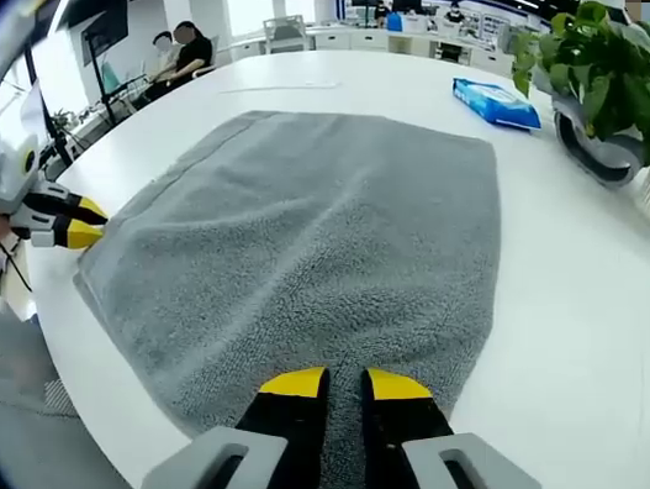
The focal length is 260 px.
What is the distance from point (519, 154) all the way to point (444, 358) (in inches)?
11.64

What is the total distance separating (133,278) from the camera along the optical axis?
5.93 inches

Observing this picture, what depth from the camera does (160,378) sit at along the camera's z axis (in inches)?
4.28

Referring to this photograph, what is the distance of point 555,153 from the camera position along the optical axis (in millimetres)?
261

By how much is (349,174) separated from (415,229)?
7.0 centimetres

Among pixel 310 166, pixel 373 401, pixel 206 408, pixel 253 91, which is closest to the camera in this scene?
pixel 373 401

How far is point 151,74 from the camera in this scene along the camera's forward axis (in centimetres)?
187.8

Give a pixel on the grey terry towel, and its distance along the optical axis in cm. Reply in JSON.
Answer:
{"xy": [318, 240], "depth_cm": 14.9}

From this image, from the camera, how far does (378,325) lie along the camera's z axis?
118 millimetres

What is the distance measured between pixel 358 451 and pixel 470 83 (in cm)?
55.1

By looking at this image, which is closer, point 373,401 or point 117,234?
point 373,401

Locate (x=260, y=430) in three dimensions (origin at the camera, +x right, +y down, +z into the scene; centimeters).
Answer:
(-2.0, 5.5, 6.2)

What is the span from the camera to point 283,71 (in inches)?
23.80

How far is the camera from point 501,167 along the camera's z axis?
0.759 feet

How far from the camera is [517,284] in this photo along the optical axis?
0.461 feet

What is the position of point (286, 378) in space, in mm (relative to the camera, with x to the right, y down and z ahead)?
(-16, 53, 93)

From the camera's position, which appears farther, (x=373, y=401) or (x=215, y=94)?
(x=215, y=94)

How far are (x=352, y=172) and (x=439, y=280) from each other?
0.11 meters
